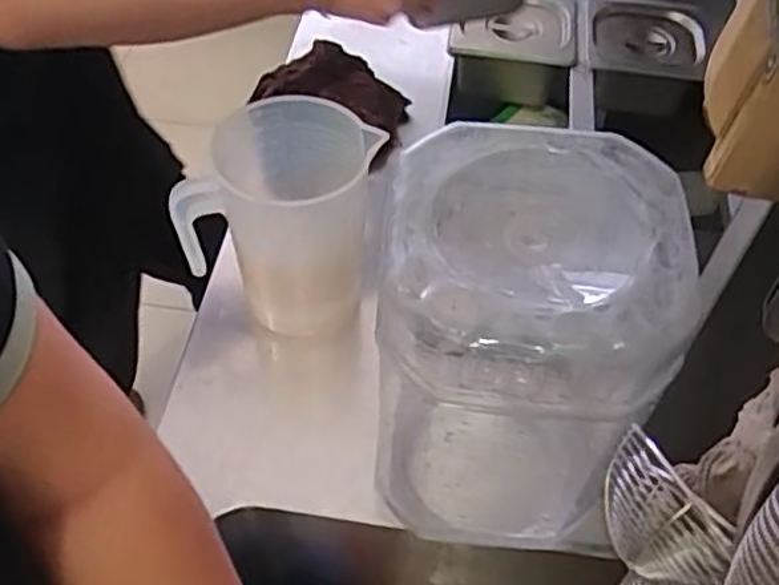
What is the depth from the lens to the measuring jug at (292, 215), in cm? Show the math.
Edge pixels: (280, 95), (280, 334)
Actual size across the view ≈ 21.7 cm
Apparent size = 334 - 95 = 239 px
Focal length ≈ 780 px
Distance from the camera = focal length × actual size / apparent size = 780 × 21.7 / 239 = 70.8 cm
